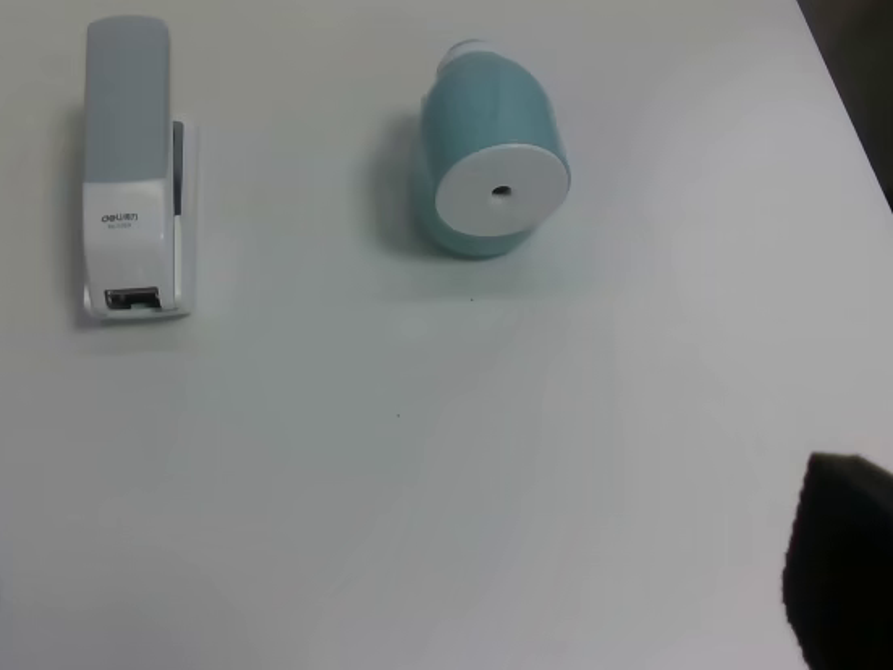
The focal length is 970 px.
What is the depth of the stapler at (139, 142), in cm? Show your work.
Physical size ≈ 14.0 cm
Endpoints: (139, 16), (139, 318)
Size in the image = 318 − 16 = 302 px
Depth = focal length × physical size / size in the image = 970 × 14.0 / 302 = 45.0 cm
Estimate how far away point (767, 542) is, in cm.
39.1
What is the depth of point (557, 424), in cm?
42.2
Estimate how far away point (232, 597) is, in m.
0.377
